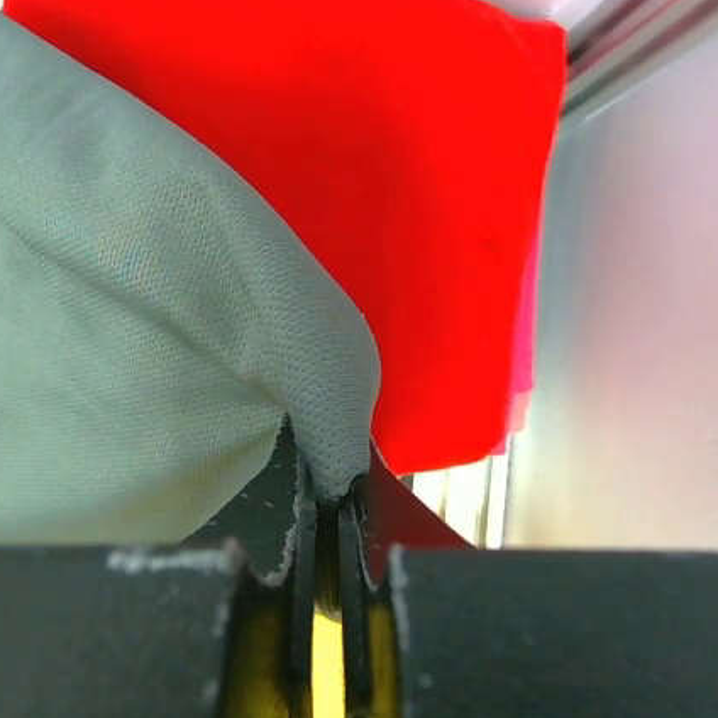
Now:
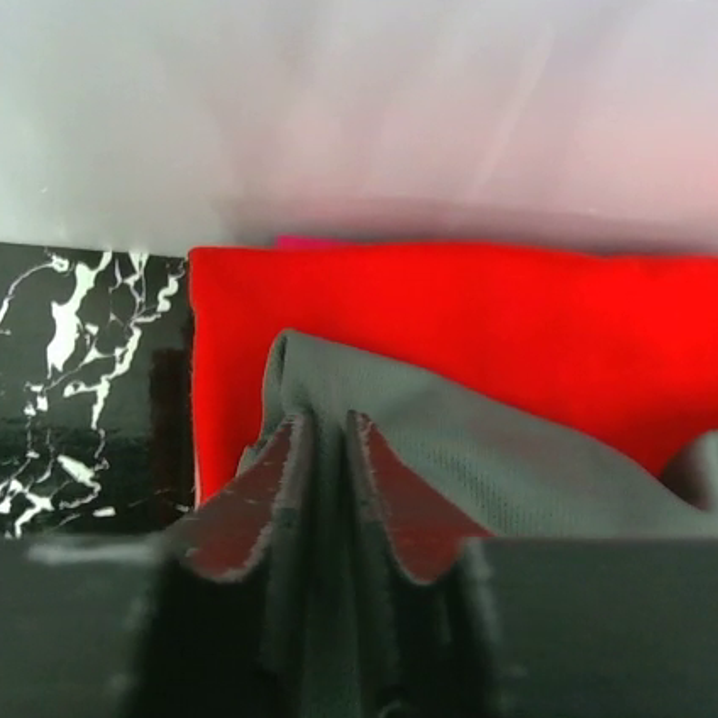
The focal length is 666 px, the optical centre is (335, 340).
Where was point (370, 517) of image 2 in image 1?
on the gripper
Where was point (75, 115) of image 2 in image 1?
out of view
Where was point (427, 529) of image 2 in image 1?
on the gripper
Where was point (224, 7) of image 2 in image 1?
out of view
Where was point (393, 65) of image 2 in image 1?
out of view
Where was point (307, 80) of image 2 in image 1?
out of view
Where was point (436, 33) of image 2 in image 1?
out of view
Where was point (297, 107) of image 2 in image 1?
out of view
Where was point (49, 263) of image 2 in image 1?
out of view
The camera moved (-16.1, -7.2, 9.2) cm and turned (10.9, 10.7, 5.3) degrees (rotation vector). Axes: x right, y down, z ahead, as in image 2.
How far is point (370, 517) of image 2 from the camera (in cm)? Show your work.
In image 1: it moves with the camera, so can't triangulate
Depth: about 8.8 cm
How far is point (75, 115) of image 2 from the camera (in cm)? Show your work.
In image 1: out of view, so can't triangulate
Depth: about 15.0 cm
